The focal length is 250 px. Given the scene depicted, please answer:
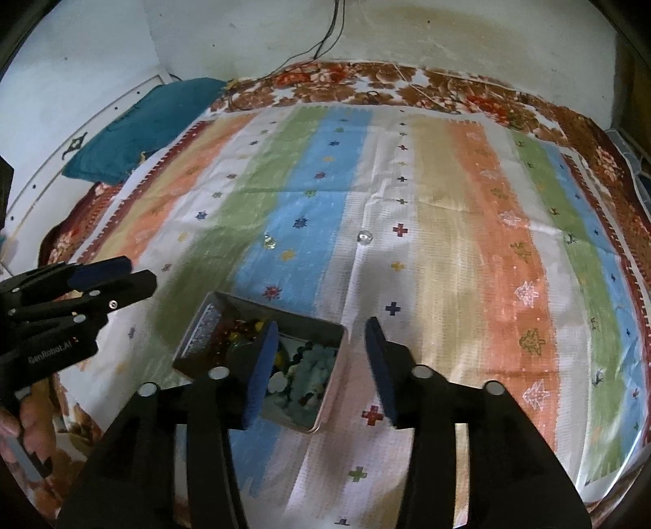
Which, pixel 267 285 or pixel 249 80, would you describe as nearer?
pixel 267 285

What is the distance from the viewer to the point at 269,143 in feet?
1.673

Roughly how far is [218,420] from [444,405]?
0.065 metres

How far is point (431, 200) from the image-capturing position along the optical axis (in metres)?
0.348

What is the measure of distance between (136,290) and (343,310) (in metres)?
0.205

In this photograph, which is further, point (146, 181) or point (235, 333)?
point (146, 181)

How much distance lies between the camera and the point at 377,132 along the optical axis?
0.490 metres

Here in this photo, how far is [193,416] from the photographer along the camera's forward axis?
55mm

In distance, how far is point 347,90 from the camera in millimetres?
658

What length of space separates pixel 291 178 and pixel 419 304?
30.6 centimetres

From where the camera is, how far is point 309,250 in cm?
32.5

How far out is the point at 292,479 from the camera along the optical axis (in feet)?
0.534

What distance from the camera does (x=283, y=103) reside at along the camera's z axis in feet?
2.182

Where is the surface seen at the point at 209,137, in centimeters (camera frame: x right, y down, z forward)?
(-33.6, -37.3, 60.2)

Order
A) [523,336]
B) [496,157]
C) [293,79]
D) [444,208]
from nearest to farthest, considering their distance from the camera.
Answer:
[523,336] < [444,208] < [496,157] < [293,79]

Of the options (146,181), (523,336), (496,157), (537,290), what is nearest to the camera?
(523,336)

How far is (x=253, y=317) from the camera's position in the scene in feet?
0.822

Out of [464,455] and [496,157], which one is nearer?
[464,455]

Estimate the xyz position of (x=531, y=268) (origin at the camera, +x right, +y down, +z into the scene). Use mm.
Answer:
(290, 4, 263)

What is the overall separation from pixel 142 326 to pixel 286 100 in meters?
0.747

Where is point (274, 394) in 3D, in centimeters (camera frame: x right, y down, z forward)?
(-5.0, 12.7, 22.1)

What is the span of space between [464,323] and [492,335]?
0.128 ft

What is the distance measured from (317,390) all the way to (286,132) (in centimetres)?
54.3
